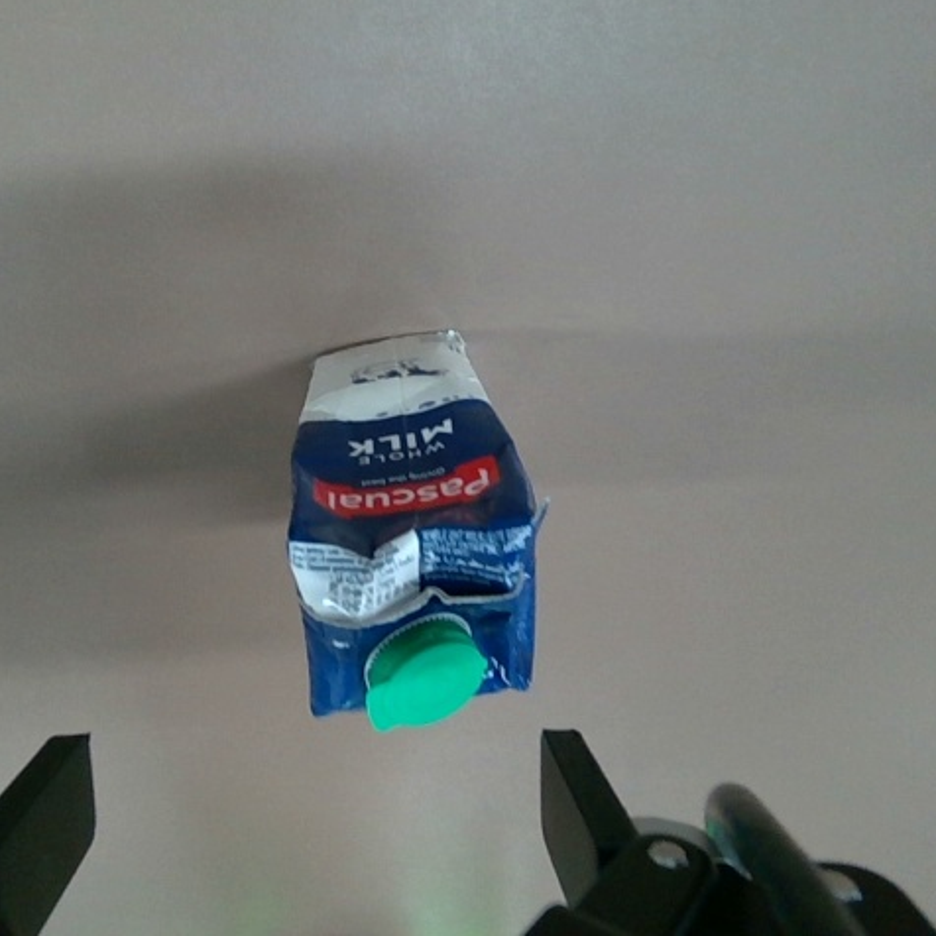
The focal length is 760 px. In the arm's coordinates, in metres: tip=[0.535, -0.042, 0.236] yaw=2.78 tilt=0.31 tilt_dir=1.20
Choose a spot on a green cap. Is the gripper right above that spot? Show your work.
Green cap: pixel (425, 671)
Spot straight below the gripper: (323, 641)
Error right in the picture ≈ 0.027 m
Error up in the picture ≈ -0.008 m
Picture right, in the arm's axes = (cos(yaw), sin(yaw)) = (cos(2.78), sin(2.78)) = (-0.935, 0.354)
Picture up, in the arm's axes = (-sin(yaw), cos(yaw)) = (-0.354, -0.935)
Move = error right * picture right + error up * picture up = 0.027 * (-0.935, 0.354) + (-0.008) * (-0.354, -0.935) = (-0.022, 0.017) m
New position = tip + move = (0.535, -0.042) + (-0.022, 0.017) = (0.513, -0.025) m
Distance to move = sqrt((-0.022)^2 + 0.017^2) = 0.028 m
Lined up (within 0.02 m)? 0.028 >= 0.02, so no
